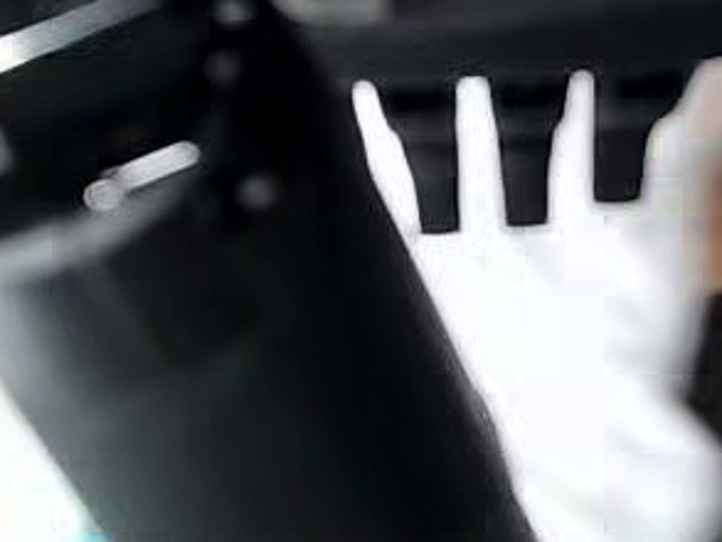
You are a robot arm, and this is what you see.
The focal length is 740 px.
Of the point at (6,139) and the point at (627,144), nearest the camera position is the point at (6,139).
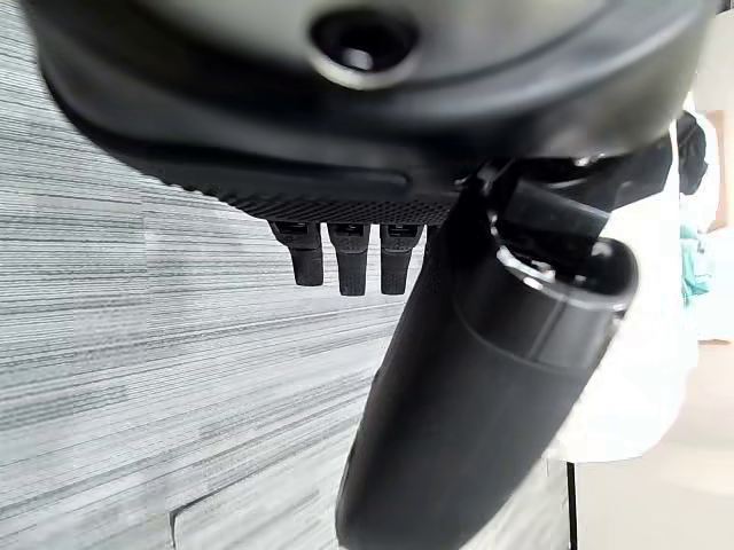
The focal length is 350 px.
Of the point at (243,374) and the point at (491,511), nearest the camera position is the point at (491,511).
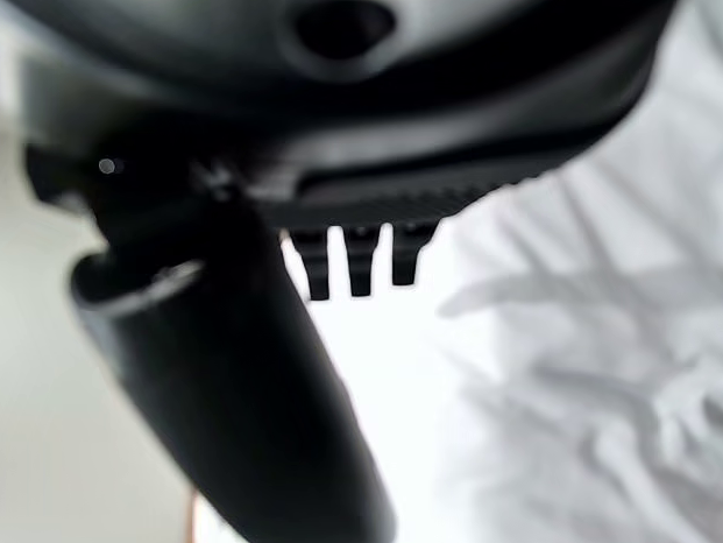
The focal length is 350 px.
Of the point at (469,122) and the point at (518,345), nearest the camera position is the point at (469,122).
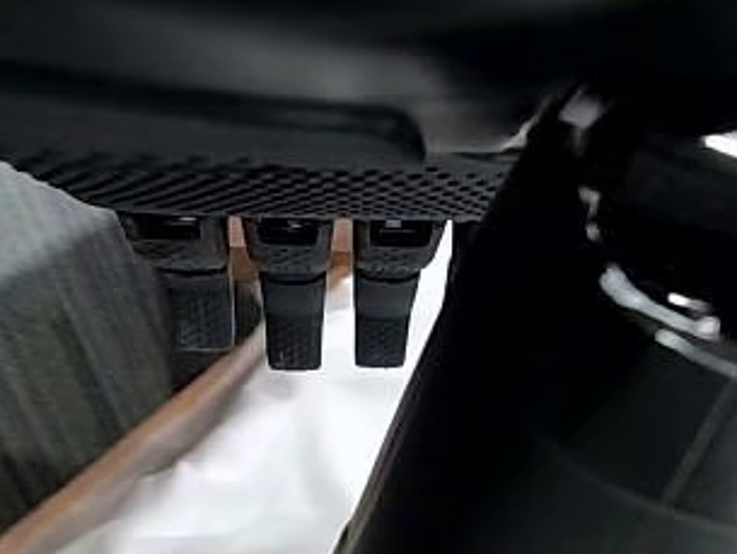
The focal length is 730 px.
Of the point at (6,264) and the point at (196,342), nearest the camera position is the point at (196,342).
